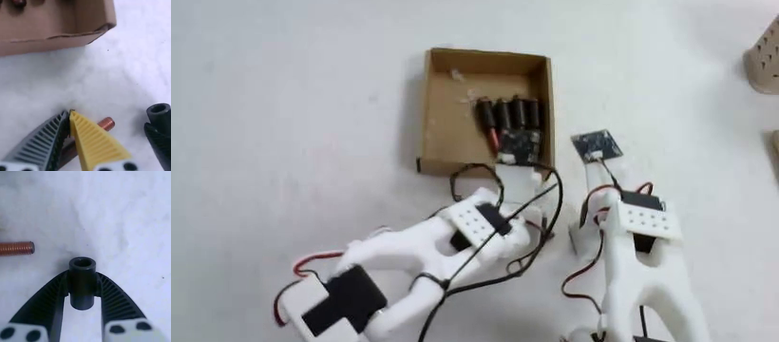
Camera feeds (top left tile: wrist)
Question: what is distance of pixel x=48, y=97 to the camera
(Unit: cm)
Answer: Close to 14.9 cm.

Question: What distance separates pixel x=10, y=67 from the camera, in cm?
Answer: Roughly 14.0 cm.

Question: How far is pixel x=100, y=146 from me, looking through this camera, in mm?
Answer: 92 mm.

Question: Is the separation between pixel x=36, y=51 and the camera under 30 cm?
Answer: yes

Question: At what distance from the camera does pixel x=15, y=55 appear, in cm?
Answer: Maybe 14.1 cm.

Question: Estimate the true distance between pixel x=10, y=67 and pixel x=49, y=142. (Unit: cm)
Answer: About 8.1 cm.

